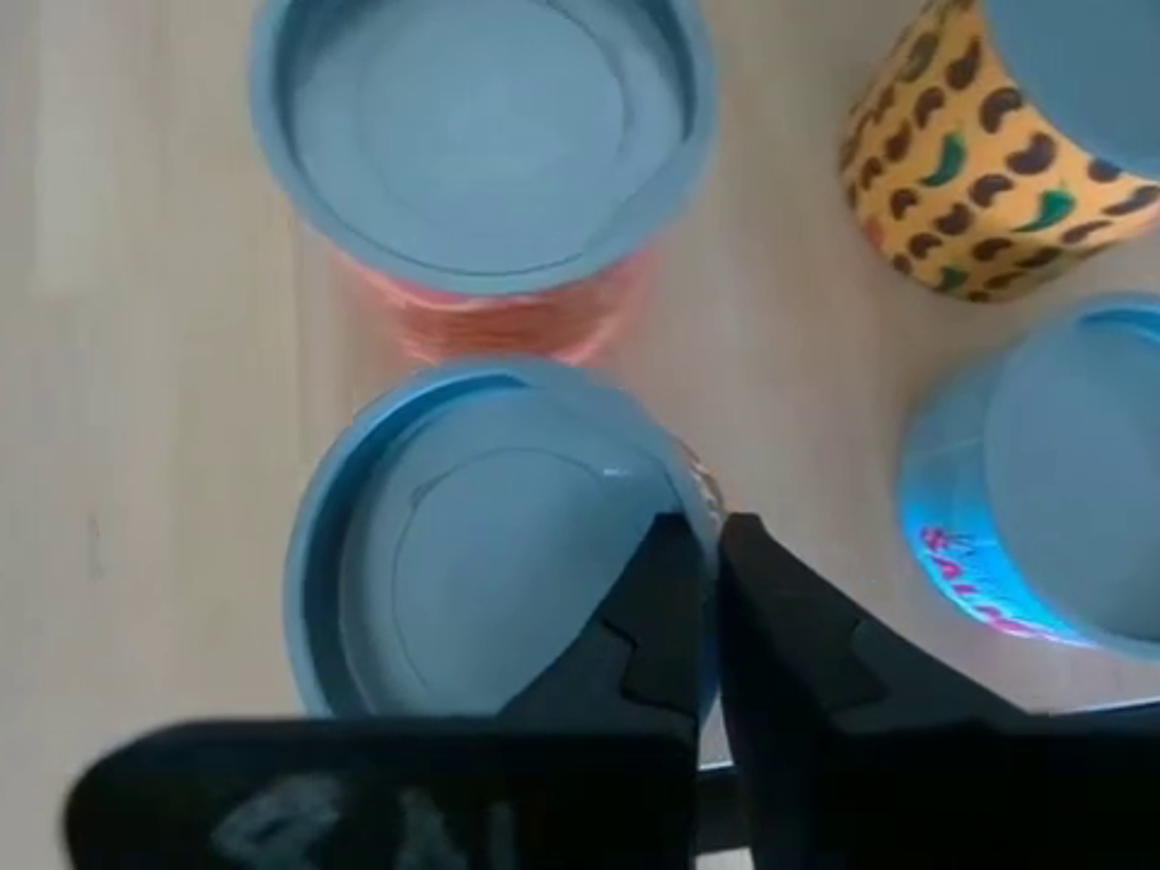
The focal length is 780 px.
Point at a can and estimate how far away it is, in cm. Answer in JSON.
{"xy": [1103, 486], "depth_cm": 13.9}
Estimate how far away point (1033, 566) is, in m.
0.132
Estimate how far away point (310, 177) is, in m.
0.107
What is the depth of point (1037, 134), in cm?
12.5
